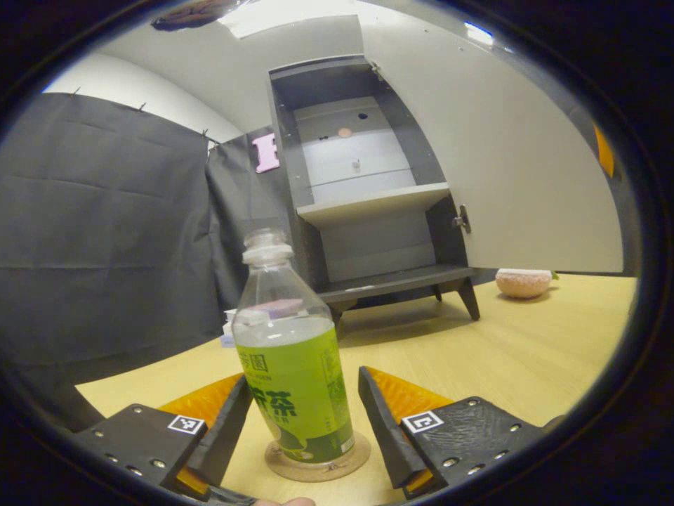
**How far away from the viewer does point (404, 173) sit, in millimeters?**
716 millimeters

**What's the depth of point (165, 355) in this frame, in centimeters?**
65.3 centimeters

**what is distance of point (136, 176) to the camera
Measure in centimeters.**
69.5 centimeters

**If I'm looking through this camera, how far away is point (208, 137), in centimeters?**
129.6 centimeters

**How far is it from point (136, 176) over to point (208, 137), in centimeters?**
83.7 centimeters

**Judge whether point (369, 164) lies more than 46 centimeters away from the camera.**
yes

